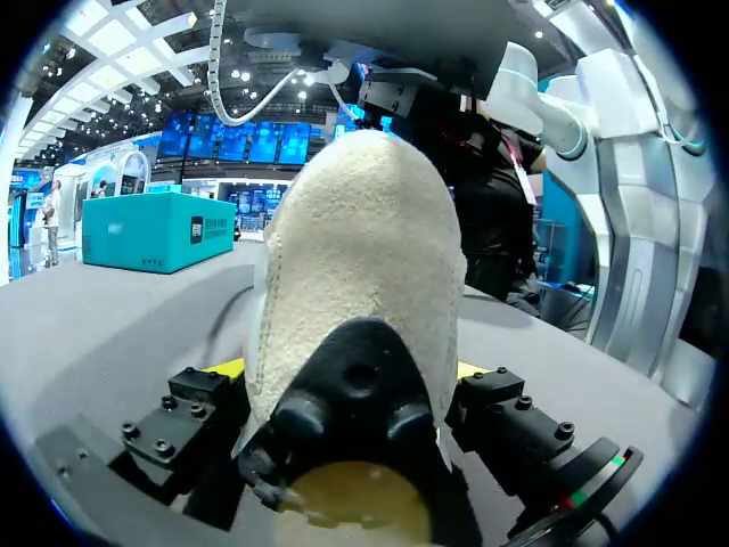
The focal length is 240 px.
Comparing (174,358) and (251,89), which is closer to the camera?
(174,358)

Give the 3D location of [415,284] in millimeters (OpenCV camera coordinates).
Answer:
(17, 3, 69)

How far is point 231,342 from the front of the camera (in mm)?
172

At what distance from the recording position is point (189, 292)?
262mm

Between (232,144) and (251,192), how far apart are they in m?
1.337

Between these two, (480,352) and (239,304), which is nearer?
(480,352)

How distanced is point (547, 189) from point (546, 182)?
0.244 feet

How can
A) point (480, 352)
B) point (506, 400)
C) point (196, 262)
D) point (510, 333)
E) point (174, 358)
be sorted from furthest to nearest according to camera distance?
point (196, 262)
point (510, 333)
point (480, 352)
point (174, 358)
point (506, 400)

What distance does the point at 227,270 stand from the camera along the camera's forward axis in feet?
1.320

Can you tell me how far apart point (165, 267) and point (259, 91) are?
19.883 feet

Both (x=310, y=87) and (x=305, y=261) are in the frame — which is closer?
(x=305, y=261)

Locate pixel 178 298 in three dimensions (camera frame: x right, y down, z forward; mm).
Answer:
(-219, 30, 235)

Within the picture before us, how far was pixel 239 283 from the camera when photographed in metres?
0.339

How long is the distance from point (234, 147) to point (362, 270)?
19.909 feet

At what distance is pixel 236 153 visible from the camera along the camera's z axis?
458.0cm

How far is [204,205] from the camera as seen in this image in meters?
0.425

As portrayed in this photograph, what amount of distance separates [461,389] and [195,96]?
6919 millimetres

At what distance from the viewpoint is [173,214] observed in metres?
0.308

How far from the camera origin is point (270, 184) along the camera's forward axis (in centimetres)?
491.4

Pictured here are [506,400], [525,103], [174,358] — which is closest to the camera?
[506,400]

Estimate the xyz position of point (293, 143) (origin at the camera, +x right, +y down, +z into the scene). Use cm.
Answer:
(-145.3, -294.8, 476.9)

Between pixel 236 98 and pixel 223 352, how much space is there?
651.9 centimetres

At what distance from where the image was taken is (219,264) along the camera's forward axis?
44.5cm
